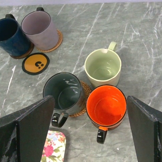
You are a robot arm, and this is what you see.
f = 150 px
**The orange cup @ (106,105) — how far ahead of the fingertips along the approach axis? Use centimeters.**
About 11.6 centimeters, forward only.

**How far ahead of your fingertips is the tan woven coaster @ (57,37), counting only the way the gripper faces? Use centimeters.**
The tan woven coaster @ (57,37) is 32.7 centimeters ahead.

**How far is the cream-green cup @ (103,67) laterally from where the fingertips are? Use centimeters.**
About 2.7 centimeters to the right, I think.

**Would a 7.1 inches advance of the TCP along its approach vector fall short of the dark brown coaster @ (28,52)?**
yes

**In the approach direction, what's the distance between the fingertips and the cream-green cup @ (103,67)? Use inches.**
Estimated 8.5 inches.

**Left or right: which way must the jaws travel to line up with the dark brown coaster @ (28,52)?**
Left, that's it.

